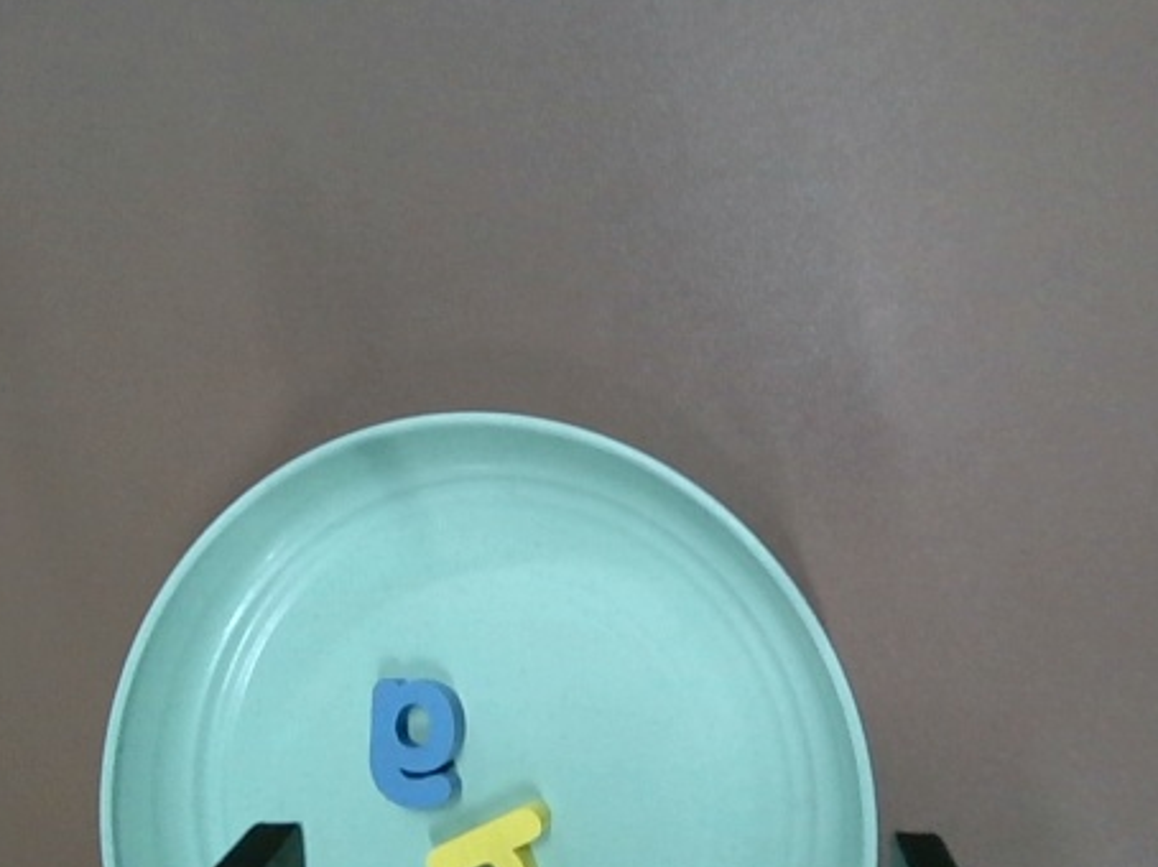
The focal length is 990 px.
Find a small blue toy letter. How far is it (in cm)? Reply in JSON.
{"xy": [411, 773], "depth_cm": 26.1}
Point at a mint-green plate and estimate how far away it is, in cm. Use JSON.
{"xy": [644, 671], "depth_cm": 25.8}
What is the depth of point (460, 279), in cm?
27.8
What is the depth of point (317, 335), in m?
0.28
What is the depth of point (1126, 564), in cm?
24.4
